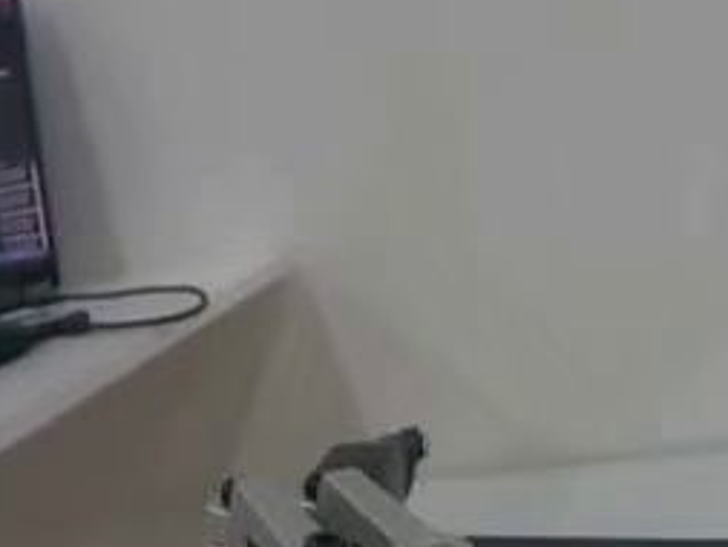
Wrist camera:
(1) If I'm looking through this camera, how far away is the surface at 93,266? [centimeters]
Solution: 88.1 cm.
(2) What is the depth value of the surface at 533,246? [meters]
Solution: 0.731 m.
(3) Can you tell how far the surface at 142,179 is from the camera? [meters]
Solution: 0.847 m.
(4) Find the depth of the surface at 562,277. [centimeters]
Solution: 72.7 cm.
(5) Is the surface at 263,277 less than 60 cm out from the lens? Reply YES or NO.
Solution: NO.
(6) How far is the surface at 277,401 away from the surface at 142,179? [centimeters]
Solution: 21.7 cm.
